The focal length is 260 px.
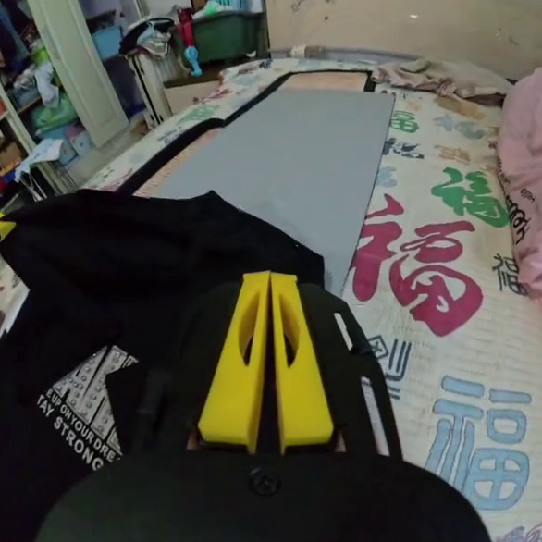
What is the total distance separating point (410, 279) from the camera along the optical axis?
11.14 inches

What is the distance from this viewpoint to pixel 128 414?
223 mm

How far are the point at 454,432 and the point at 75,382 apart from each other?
0.43 metres

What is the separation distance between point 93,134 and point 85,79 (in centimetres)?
51.3

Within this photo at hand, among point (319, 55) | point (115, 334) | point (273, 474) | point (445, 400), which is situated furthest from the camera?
point (319, 55)

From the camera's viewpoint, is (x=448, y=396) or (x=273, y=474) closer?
(x=273, y=474)

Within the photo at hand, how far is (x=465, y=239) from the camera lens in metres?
0.31

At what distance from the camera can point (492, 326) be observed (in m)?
0.23

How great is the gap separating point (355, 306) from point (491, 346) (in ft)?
0.55

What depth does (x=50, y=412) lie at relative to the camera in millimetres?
236

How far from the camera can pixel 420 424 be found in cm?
19.5

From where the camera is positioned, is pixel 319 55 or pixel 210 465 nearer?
pixel 210 465

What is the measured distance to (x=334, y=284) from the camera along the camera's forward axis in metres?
0.30

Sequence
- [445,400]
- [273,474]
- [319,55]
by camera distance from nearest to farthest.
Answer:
[273,474] → [445,400] → [319,55]

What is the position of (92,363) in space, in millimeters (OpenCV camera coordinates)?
(-228, 115, 273)

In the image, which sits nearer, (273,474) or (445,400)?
(273,474)

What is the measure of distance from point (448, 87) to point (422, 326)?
3.135 feet

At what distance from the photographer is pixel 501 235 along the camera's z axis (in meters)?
0.31

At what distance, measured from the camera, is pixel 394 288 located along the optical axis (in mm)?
281

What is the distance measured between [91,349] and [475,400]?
0.45 meters

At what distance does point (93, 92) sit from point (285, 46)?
1637 millimetres

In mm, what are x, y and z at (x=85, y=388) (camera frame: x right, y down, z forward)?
(-230, 142, 254)

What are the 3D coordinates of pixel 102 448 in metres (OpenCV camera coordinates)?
(-0.186, 0.192, 0.209)
